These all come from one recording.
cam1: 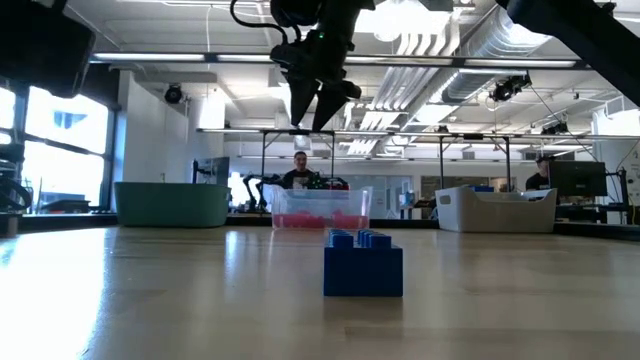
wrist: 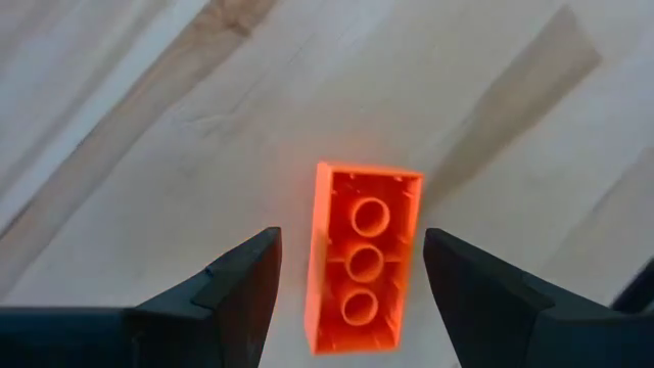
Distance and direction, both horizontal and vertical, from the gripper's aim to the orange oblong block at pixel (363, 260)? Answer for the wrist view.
Right: 0.1 inches / down: 0.3 inches

